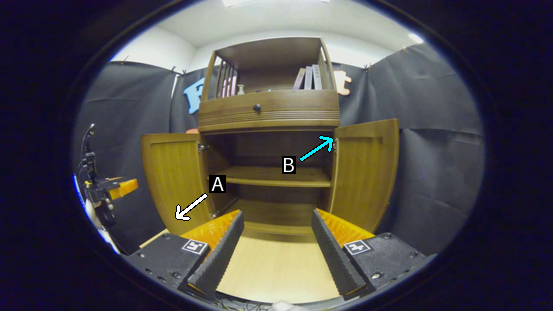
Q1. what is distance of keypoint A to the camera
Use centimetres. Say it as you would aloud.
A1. Thirty-three centimetres

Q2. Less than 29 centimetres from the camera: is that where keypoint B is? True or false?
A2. False

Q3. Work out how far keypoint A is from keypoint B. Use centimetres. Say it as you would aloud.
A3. Sixty-three centimetres

